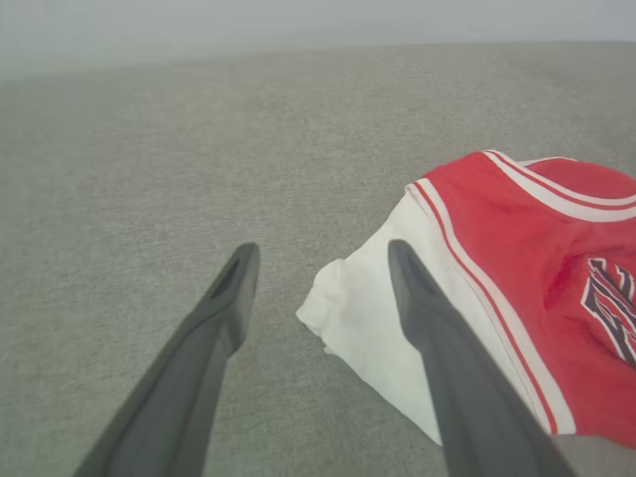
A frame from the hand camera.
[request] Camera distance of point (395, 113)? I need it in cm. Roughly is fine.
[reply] I'd say 29 cm.
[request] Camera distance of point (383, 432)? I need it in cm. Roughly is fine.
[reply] I'd say 17 cm.
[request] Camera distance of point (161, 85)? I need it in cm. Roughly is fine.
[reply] I'd say 31 cm.
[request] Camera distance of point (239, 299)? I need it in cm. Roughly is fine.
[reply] I'd say 8 cm.
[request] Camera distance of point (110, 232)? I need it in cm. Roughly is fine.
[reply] I'd say 22 cm.
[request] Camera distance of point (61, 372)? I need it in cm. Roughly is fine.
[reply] I'd say 17 cm.
